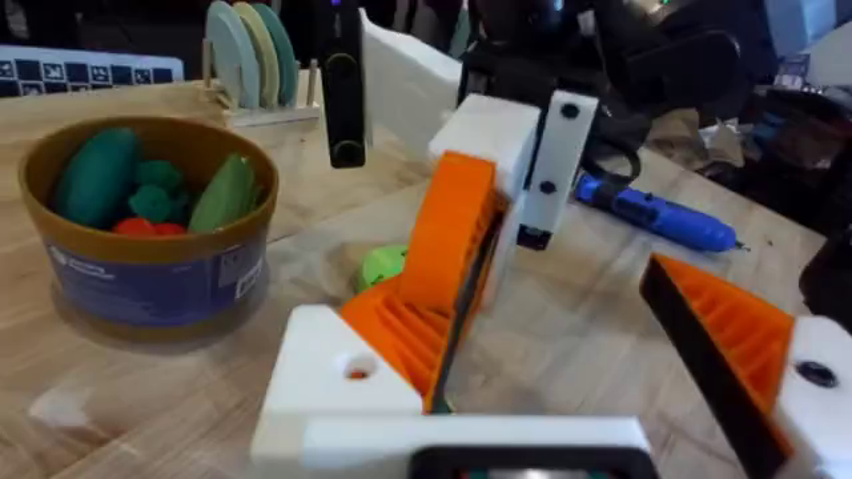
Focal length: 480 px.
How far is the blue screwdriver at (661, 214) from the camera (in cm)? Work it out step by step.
Real span ~ 4.2 cm
Endpoints: (655, 232), (667, 201)
Span in pixels = sqrt((667 - 655)**2 + (232 - 201)**2) = 33 px
Depth = focal length * real span / span in pixels = 480 * 4.2 / 33 = 61.1 cm
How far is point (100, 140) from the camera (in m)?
0.317
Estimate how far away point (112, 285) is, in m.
0.269
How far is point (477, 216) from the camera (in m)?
0.149
